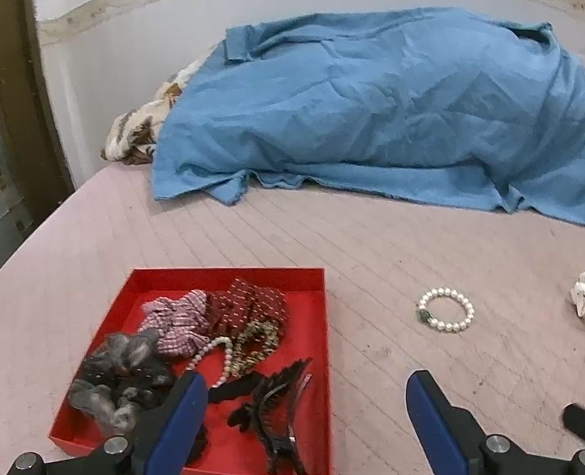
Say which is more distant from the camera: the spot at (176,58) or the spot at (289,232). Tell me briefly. The spot at (176,58) is deeper.
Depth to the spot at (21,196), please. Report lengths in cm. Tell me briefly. Maybe 84.4cm.
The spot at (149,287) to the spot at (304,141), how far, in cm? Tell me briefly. Close to 37.5cm.
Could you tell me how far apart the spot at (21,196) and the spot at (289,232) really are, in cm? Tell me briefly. The distance is about 95.3cm.
